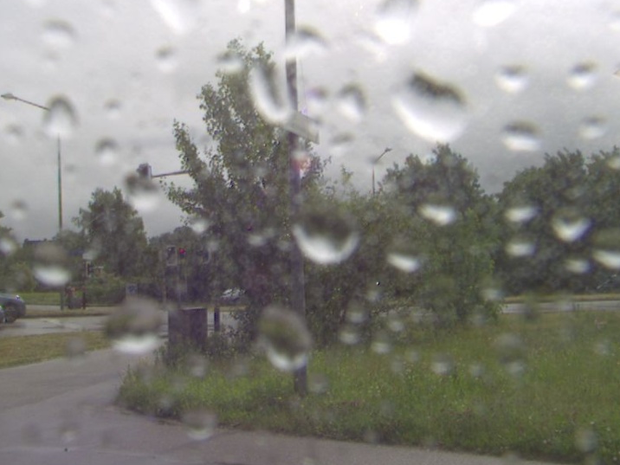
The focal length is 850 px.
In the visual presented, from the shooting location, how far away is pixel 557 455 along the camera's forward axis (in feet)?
22.2

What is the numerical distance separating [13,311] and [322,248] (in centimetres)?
2233

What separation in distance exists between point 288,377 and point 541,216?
59322mm

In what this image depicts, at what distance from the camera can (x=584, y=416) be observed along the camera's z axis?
746 cm

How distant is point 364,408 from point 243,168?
8908 mm

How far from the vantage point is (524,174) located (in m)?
77.8

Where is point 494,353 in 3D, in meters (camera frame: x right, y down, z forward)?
(2.93, 1.90, 14.13)

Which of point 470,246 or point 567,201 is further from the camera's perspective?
point 567,201

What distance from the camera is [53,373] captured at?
14222mm

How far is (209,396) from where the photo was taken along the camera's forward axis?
384 inches

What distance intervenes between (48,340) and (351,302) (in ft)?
28.3

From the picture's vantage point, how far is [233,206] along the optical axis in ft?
52.0

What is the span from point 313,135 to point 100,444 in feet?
13.3

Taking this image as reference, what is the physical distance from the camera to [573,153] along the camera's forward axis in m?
66.9

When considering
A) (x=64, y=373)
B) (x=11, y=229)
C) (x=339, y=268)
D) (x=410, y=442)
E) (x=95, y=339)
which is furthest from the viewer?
(x=11, y=229)

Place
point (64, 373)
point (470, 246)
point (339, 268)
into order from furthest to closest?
point (470, 246) → point (339, 268) → point (64, 373)

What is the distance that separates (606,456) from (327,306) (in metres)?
8.82

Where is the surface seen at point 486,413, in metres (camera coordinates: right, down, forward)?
(1.50, 1.50, 7.48)

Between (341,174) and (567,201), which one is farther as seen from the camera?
(567,201)

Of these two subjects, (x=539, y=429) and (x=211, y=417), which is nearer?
(x=539, y=429)

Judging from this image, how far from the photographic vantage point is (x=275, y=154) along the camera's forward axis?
16865 millimetres

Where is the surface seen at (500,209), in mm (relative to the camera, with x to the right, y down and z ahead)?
(16129, -1770, 76038)

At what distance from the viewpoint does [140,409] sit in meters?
9.55
